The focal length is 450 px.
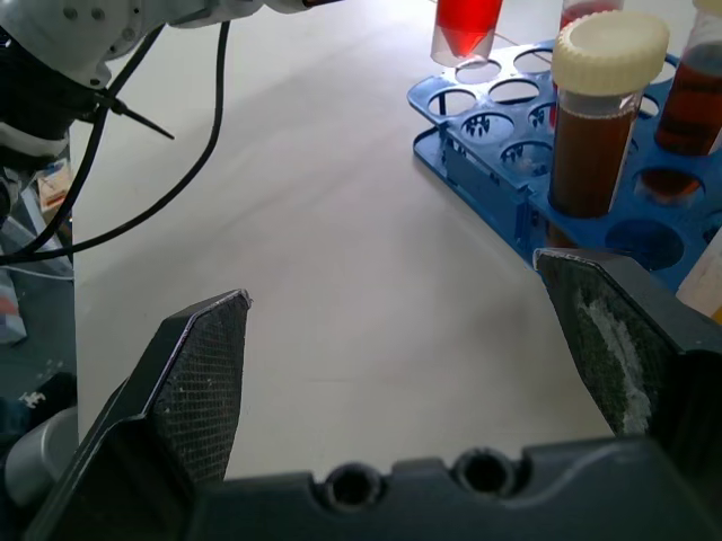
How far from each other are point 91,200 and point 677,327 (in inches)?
14.61

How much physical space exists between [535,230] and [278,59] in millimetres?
330

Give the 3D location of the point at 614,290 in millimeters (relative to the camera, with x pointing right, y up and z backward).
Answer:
(42, -3, -72)

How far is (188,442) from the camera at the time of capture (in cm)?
6.8

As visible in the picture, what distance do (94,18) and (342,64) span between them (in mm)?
243

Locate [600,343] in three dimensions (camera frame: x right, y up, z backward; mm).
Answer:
(43, -13, -77)

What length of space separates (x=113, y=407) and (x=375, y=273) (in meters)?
0.203

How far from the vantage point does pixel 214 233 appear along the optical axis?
0.296m

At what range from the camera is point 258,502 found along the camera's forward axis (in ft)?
0.161

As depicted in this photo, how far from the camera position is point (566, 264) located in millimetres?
89

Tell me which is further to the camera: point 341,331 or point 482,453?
point 341,331

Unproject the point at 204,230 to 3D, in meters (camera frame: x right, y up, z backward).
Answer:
(-0.101, 0.027, -0.299)

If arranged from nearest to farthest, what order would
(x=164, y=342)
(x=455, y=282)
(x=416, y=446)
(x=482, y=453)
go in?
(x=482, y=453)
(x=164, y=342)
(x=416, y=446)
(x=455, y=282)

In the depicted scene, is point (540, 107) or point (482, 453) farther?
point (540, 107)

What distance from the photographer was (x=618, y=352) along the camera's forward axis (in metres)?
0.072

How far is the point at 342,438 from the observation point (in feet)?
0.663

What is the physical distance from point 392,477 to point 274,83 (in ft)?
1.374

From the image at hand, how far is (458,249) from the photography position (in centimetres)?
26.1

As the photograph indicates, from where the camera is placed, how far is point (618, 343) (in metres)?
0.072

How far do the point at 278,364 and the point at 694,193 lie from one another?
0.716ft

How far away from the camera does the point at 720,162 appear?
0.207 m

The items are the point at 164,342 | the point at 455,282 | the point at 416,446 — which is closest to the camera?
the point at 164,342
